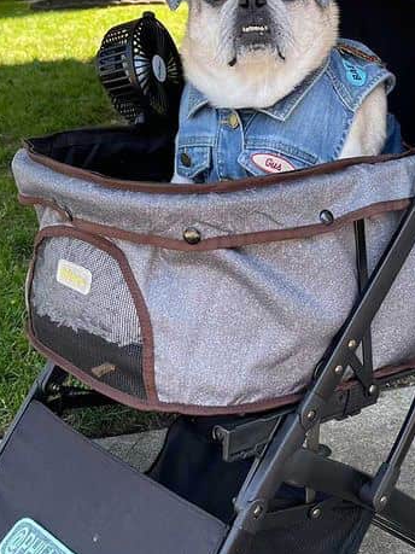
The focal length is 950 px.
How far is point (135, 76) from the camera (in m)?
2.039
